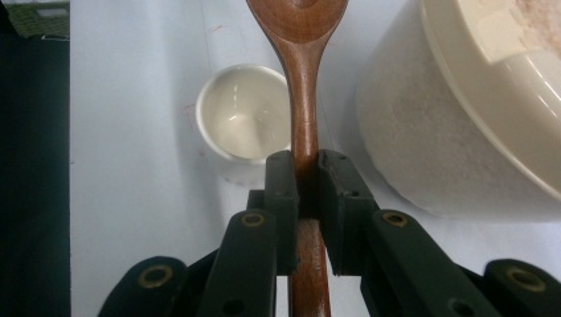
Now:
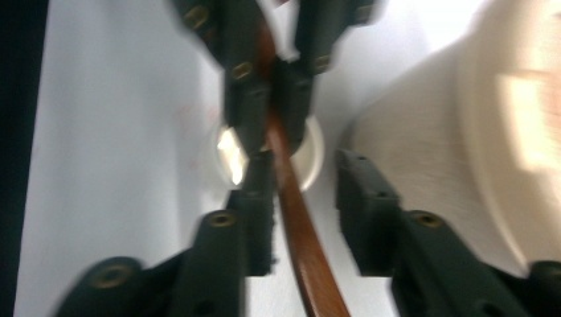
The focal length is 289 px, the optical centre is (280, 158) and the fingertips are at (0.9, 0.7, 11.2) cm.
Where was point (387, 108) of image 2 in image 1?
[377, 58]
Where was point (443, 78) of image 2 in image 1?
[413, 20]
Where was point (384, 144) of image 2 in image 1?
[378, 94]
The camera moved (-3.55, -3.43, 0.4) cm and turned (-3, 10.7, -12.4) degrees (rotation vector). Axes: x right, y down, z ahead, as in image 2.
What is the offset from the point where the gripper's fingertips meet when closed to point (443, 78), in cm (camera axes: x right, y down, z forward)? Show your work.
In image 1: (413, 20)
Lens distortion: small
Without the rotation = (413, 20) rotated by (3, -10.7, 12.4) degrees = (381, 37)
Shift in x = 381 - 443 = -62 px
Pixels from centre = 381 - 280 = 101 px
Depth = (focal length · move right - pixels from centre · move ahead) / shift = (289 · (-3.55) - 101 · 0.4) / (-62) = (-1025.95 - 40.4) / (-62) = -1066.35 / (-62) = 17.2 cm
Right of the camera = (x - centre x) · depth / focal length = (443 - 280) · 17.2 / 289 = 9.7 cm
Down from the camera = (y - centre y) · depth / focal length = (78 - 158) · 17.2 / 289 = -4.8 cm
Offset = (right, down, depth) - fingertips = (9.7, -4.8, 17.2) - (0.9, 0.7, 11.2) = (8.8, -5.5, 6.0) cm
Between the fingers? no
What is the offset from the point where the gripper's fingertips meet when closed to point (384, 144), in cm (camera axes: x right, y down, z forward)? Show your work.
In image 1: (378, 94)
Lens distortion: small
Without the rotation = (378, 94) rotated by (3, -10.7, 12.4) degrees = (334, 98)
Shift in x = 334 - 384 = -50 px
Pixels from centre = 334 - 280 = 54 px
Depth = (focal length · move right - pixels from centre · move ahead) / shift = (289 · (-3.55) - 54 · 0.4) / (-50) = (-1025.95 - 21.6) / (-50) = -1047.55 / (-50) = 21.0 cm
Right of the camera = (x - centre x) · depth / focal length = (384 - 280) · 21.0 / 289 = 7.6 cm
Down from the camera = (y - centre y) · depth / focal length = (144 - 158) · 21.0 / 289 = -1.0 cm
Offset = (right, down, depth) - fingertips = (7.6, -1.0, 21.0) - (0.9, 0.7, 11.2) = (6.7, -1.7, 9.8) cm
Between the fingers? no
